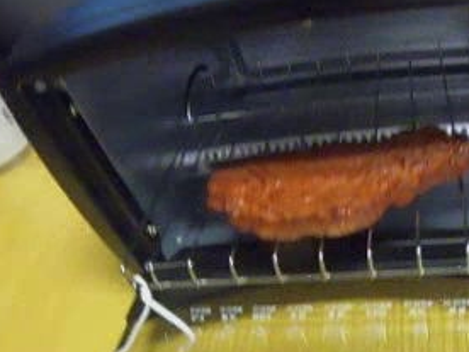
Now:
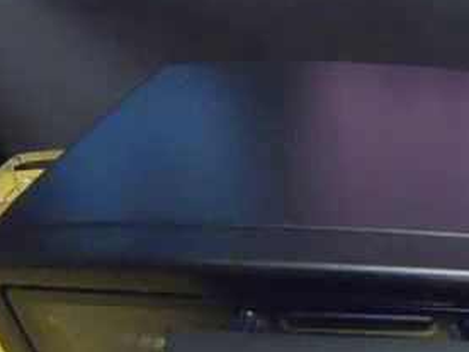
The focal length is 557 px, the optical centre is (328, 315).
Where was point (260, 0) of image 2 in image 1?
out of view
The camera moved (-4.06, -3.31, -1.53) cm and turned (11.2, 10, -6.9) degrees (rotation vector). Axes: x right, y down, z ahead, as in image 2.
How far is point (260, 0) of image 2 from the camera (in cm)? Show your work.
In image 1: out of view, so can't triangulate
Depth: about 60.2 cm
